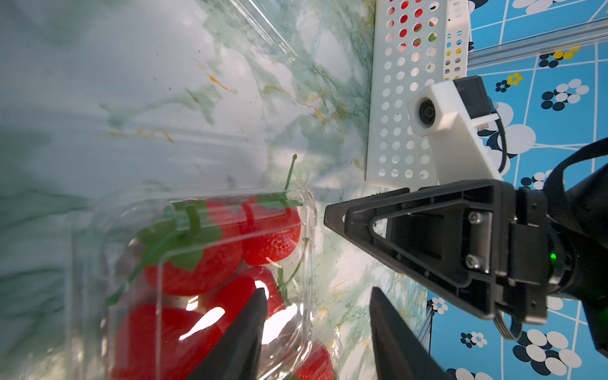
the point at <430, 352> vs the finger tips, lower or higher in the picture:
Lower.
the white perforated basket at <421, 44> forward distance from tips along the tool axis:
200 millimetres.
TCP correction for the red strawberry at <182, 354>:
Left: 57 millimetres, down: 17 millimetres.
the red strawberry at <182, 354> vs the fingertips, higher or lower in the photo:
Lower.
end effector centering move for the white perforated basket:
Right: 114 millimetres, up: 105 millimetres.
